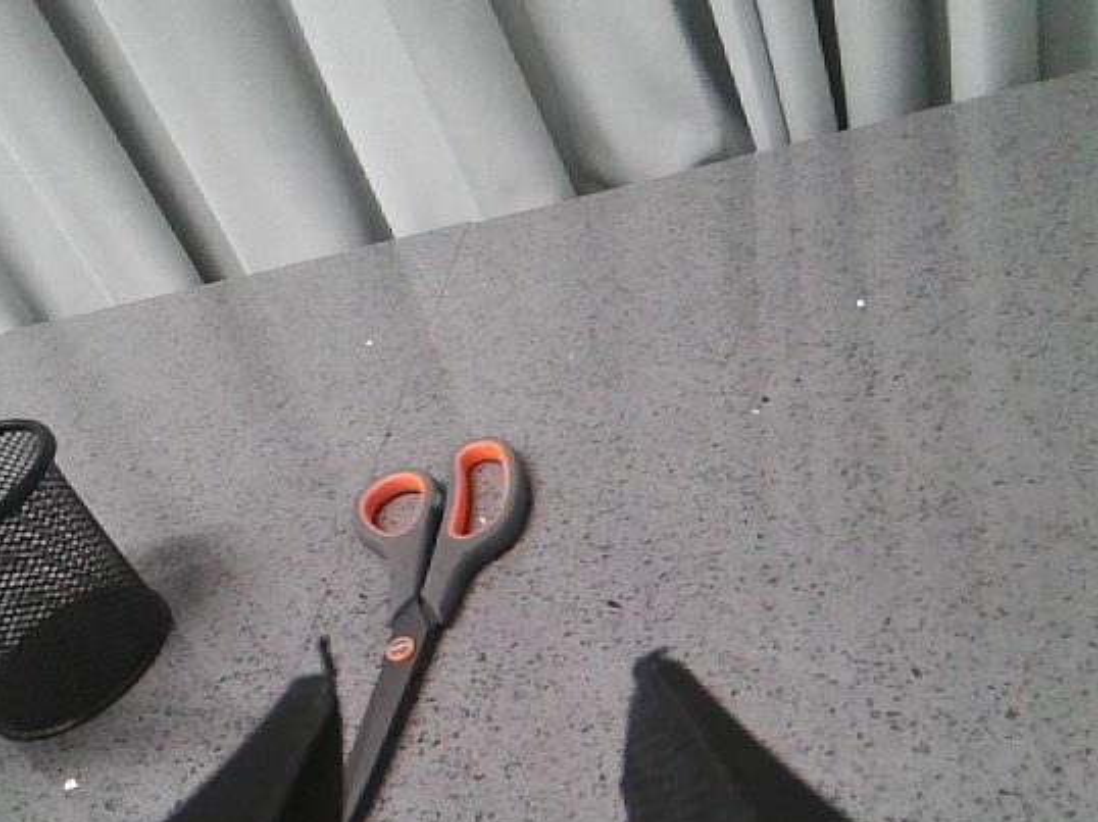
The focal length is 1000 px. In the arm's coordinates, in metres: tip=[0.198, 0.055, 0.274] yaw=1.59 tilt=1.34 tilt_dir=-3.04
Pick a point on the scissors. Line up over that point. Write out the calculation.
Scissors: pixel (433, 555)
Where the gripper would land: below the image
Error right in the image ~ -0.074 m
Error up in the image ~ 0.225 m
Image right, in the arm's axes = (cos(yaw), sin(yaw)) = (cos(1.59), sin(1.59)) = (-0.019, 1.000)
Image up, in the arm's axes = (-sin(yaw), cos(yaw)) = (-1.000, -0.019)
Move = error right * image right + error up * image up = -0.074 * (-0.019, 1.000) + 0.225 * (-1.000, -0.019) = (-0.224, -0.078) m
Goal = tip + move = (0.198, 0.055) + (-0.224, -0.078) = (-0.026, -0.023) m
Length of the move = sqrt((-0.224)**2 + (-0.078)**2) = 0.237 m
Already lined up (within 0.02 m)? 0.237 >= 0.02, so no
